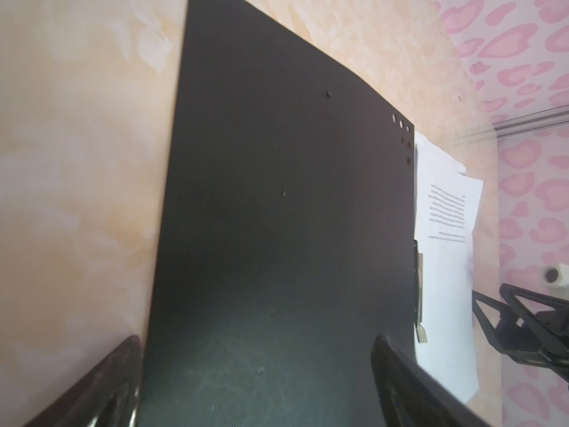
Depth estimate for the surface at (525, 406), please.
612 mm
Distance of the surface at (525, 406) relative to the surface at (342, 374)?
727 mm
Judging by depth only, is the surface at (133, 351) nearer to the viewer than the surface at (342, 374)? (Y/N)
Y
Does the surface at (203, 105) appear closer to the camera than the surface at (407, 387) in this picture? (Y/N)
N
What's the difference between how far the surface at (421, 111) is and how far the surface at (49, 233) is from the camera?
248 mm
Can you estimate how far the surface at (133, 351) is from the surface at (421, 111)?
365 mm
